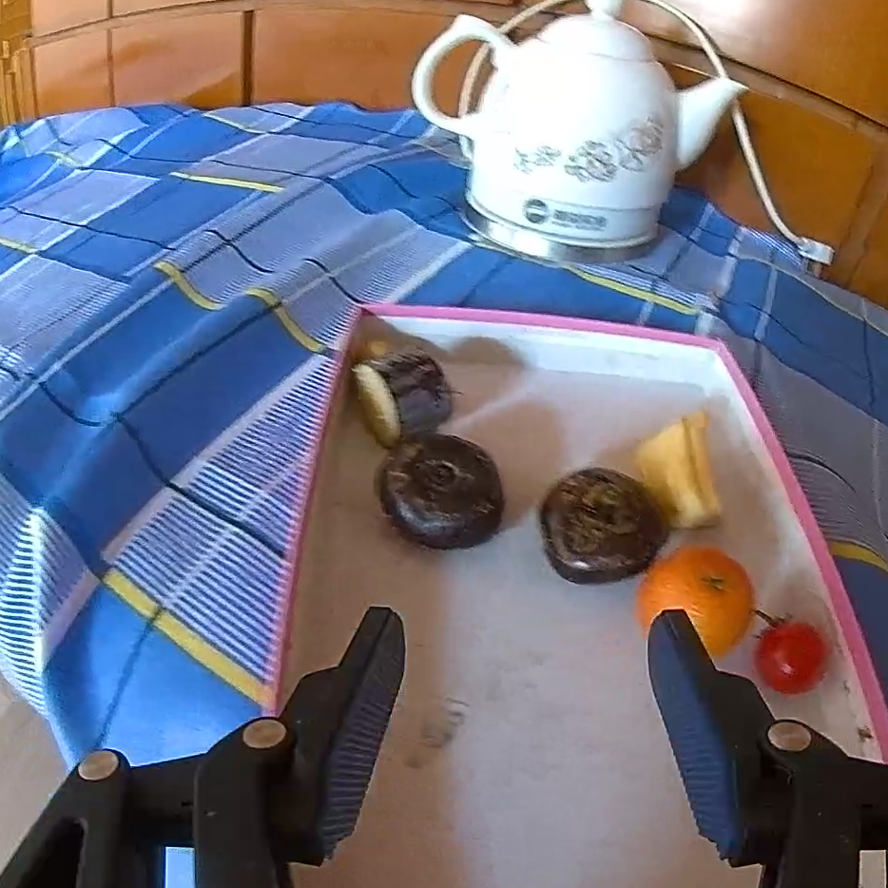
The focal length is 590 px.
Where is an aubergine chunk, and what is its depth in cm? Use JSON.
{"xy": [407, 394], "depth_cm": 22.2}
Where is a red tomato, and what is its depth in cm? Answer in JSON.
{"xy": [790, 657], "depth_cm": 17.9}
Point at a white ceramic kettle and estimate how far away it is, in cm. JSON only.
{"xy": [576, 127], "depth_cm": 32.7}
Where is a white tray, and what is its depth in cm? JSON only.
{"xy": [586, 394], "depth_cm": 28.5}
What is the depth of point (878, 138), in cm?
40.2
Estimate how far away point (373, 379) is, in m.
0.223
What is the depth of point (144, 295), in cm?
27.5
